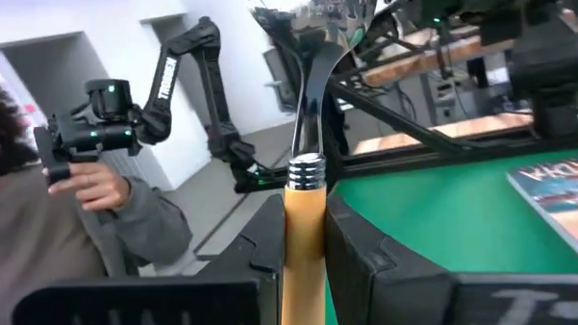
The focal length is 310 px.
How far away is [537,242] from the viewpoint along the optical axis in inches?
12.96

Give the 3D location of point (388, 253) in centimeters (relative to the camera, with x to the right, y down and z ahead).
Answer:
(2.1, 1.9, 6.7)

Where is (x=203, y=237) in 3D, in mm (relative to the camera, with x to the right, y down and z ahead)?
(-799, 695, 2897)

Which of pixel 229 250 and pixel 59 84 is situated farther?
pixel 59 84

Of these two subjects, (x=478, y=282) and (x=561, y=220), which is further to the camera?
(x=561, y=220)

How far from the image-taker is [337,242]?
8.2 centimetres

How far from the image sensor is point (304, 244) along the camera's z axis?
3.75 inches

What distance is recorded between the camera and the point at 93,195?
0.45 meters

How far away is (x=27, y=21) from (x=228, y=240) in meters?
2.99

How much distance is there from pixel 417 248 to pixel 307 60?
0.36m

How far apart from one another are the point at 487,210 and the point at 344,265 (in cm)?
40.3

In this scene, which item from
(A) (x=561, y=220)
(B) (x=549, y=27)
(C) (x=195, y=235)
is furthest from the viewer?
(C) (x=195, y=235)

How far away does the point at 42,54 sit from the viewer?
3179mm

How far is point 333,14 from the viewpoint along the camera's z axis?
0.10m

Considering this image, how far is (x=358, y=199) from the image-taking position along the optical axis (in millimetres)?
547

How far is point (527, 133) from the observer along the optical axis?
1.618ft

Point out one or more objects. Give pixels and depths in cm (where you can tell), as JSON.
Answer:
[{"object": "metal bowl", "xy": [302, 12], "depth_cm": 9.8}, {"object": "person", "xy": [61, 229]}, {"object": "spoon", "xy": [304, 133], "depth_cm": 10.0}, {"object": "picture card", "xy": [551, 180], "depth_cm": 39.4}]

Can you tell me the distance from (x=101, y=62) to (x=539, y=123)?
13.594 ft
